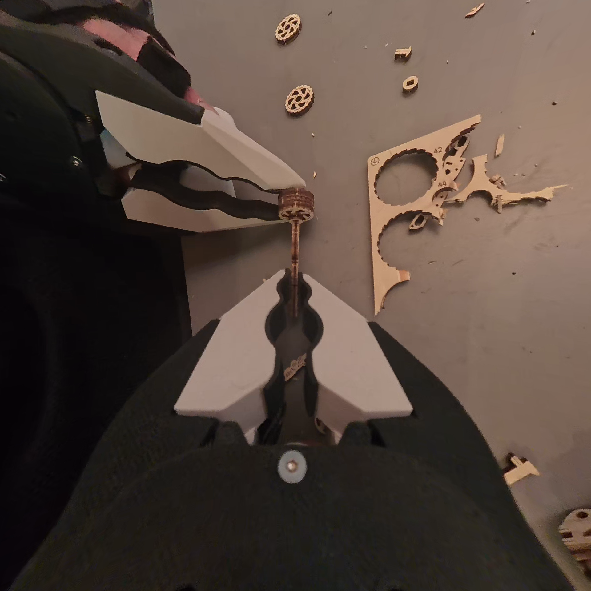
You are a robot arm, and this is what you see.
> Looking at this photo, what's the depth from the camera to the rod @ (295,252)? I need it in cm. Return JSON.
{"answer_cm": 14.3}
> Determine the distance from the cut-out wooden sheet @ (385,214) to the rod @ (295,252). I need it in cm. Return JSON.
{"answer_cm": 5.5}
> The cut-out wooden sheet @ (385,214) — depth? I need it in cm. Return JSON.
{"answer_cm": 13.8}
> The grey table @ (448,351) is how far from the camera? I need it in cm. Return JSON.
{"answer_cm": 11.9}
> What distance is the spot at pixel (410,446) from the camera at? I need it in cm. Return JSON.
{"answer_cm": 5.7}
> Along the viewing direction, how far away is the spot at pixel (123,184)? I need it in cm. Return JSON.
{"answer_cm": 14.2}
